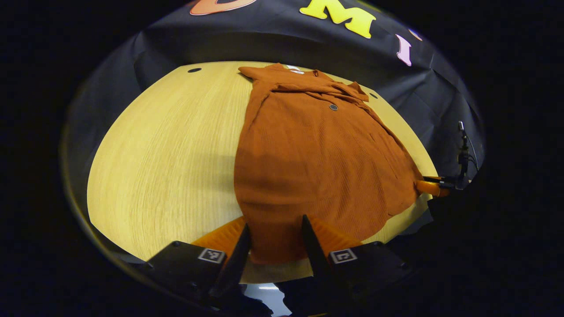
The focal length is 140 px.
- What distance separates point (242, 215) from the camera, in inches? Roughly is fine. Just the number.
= 5
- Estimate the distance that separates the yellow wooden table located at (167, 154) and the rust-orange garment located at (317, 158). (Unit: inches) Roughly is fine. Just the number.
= 8
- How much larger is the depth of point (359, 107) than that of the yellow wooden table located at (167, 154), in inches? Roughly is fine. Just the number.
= 7
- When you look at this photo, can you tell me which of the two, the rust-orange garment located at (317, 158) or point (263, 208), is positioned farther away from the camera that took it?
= rust-orange garment located at (317, 158)
